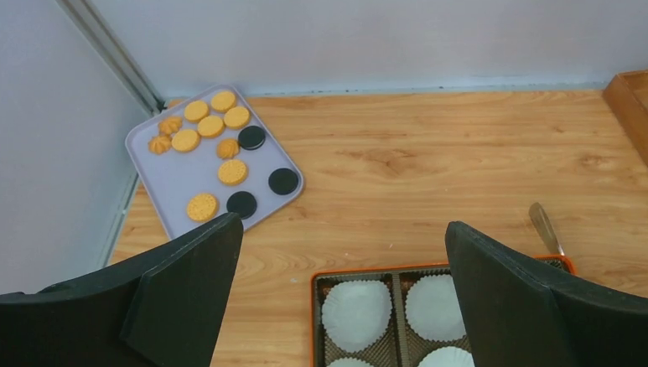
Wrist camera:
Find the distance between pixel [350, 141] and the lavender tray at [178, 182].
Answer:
Going straight from pixel [350, 141] to the lavender tray at [178, 182] covers 29.7 cm.
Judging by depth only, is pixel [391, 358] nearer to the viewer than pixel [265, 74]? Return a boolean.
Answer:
true
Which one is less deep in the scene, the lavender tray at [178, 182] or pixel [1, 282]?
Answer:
Of the lavender tray at [178, 182] and pixel [1, 282], the one in front from the camera's view is pixel [1, 282].
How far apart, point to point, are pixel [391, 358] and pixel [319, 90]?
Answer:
The direct distance between pixel [391, 358] and pixel [319, 90] works out to 47.1 cm.
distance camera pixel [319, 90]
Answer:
By my estimate, pixel [319, 90] is 68.6 cm from the camera.
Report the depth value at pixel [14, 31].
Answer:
Looking through the camera, pixel [14, 31] is about 48.0 cm away.
